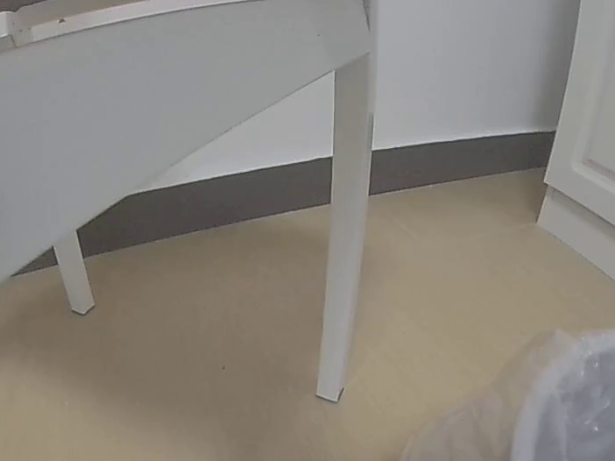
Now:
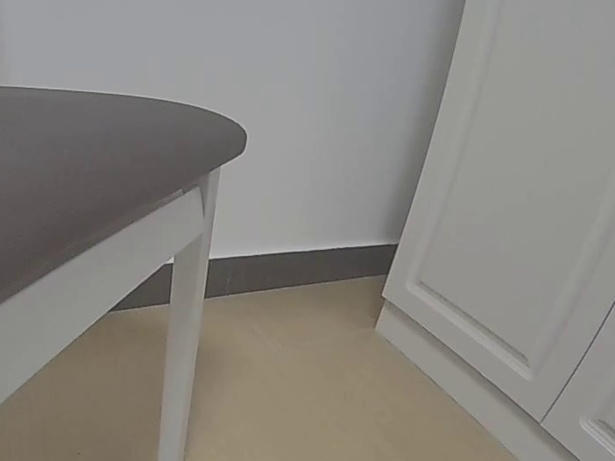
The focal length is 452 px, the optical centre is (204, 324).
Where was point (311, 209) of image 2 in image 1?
[452, 91]
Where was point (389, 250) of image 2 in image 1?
[544, 137]
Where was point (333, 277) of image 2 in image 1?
[482, 172]
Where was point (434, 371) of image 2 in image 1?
[611, 265]
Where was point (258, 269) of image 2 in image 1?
[400, 164]
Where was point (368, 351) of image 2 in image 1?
[533, 246]
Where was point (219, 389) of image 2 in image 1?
[375, 292]
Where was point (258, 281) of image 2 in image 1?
[400, 179]
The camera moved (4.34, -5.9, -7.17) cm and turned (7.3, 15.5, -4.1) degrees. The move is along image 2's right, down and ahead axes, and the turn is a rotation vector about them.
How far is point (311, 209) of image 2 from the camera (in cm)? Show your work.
Same point in image 1: (452, 91)
Lens distortion: too large to triangulate
Depth by eye ≈ 95.6 cm
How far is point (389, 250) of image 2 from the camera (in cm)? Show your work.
Same point in image 1: (544, 137)
Lens distortion: too large to triangulate
Depth by eye ≈ 113.5 cm
